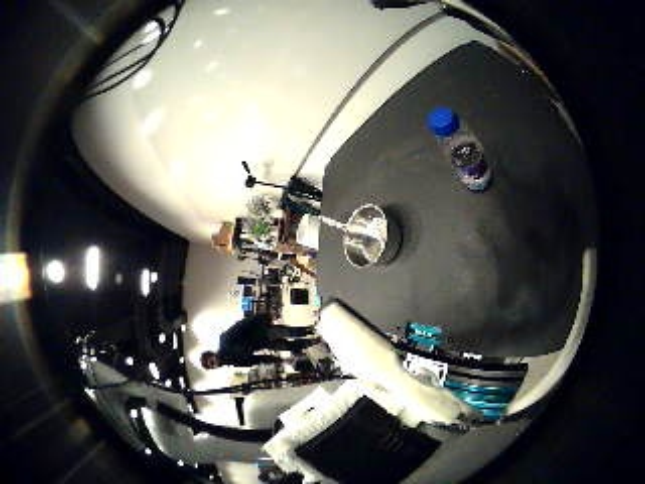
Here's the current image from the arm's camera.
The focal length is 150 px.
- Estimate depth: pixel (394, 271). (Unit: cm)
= 40.7
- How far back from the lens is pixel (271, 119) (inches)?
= 27.8
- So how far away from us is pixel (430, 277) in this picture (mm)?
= 308
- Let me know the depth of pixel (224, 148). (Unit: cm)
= 89.5
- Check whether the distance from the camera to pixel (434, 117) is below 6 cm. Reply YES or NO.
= NO
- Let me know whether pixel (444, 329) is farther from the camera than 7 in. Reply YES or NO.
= YES
